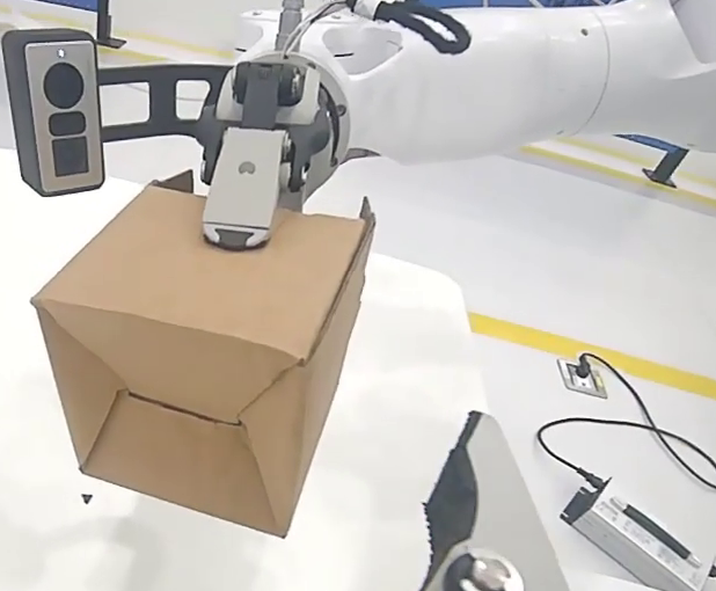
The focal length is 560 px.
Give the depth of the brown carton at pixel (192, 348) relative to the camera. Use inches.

5.6

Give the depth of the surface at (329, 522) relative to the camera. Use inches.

15.1

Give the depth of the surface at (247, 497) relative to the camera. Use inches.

6.8

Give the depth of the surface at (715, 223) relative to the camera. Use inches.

121.8

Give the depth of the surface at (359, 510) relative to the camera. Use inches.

15.9

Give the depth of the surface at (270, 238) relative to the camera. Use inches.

6.8

